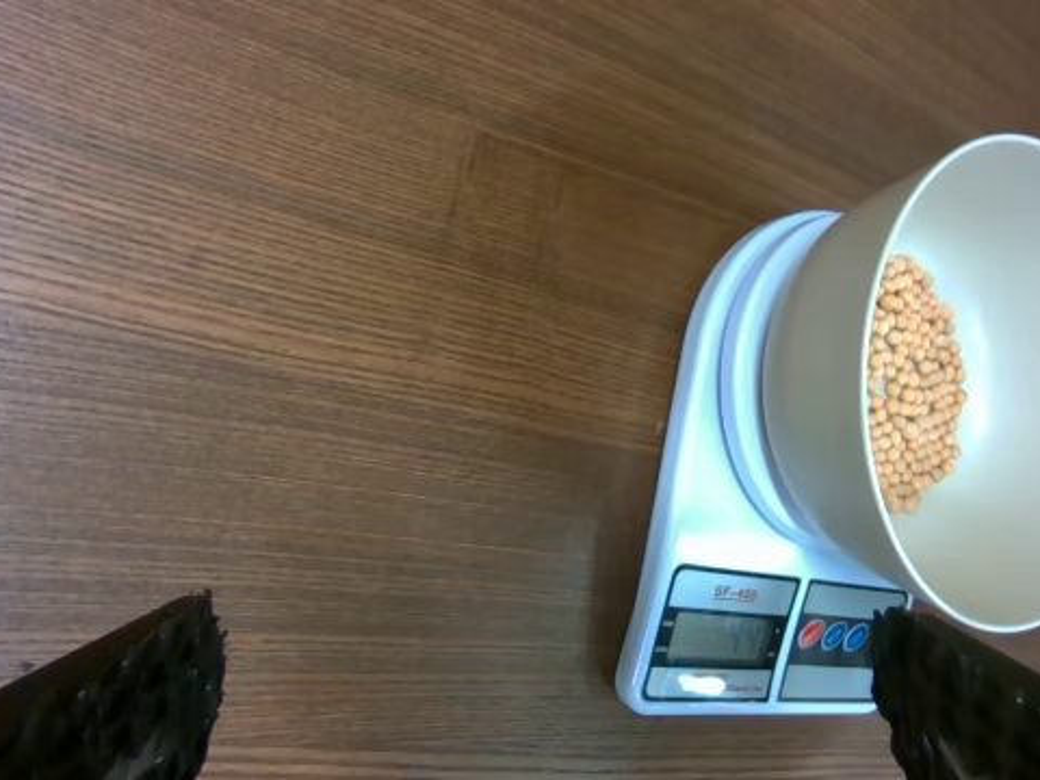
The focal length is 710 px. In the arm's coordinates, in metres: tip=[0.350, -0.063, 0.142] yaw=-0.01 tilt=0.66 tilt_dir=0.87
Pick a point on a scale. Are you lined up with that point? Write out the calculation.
Scale: at (748, 635)
Going straight down, the gripper lands at: (356, 507)
Offset right in the image ≈ 0.155 m
Offset up in the image ≈ -0.058 m
Image right, in the arm's axes = (cos(yaw), sin(yaw)) = (cos(-0.01), sin(-0.01)) = (1.000, -0.010)
Image up, in the arm's axes = (-sin(yaw), cos(yaw)) = (0.010, 1.000)
Move = offset right × image right + offset up × image up = 0.155 × (1.000, -0.010) + (-0.058) × (0.010, 1.000) = (0.154, -0.060) m
New position = tip + move = (0.350, -0.063) + (0.154, -0.060) = (0.504, -0.123) m
Length of the move = √(0.154² + (-0.060)²) = 0.165 m
Lined up (within 0.02 m)? 0.165 ≥ 0.02, so no
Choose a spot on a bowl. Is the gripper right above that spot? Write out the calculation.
Bowl: at (1004, 217)
Going straight down, the gripper lands at: (356, 507)
Offset right in the image ≈ 0.234 m
Offset up in the image ≈ 0.111 m
Image right, in the arm's axes = (cos(yaw), sin(yaw)) = (cos(-0.01), sin(-0.01)) = (1.000, -0.010)
Image up, in the arm's axes = (-sin(yaw), cos(yaw)) = (0.010, 1.000)
Move = offset right × image right + offset up × image up = 0.234 × (1.000, -0.010) + 0.111 × (0.010, 1.000) = (0.235, 0.109) m
New position = tip + move = (0.350, -0.063) + (0.235, 0.109) = (0.585, 0.046) m
Length of the move = √(0.235² + 0.109²) = 0.259 m
Lined up (within 0.02 m)? 0.259 ≥ 0.02, so no
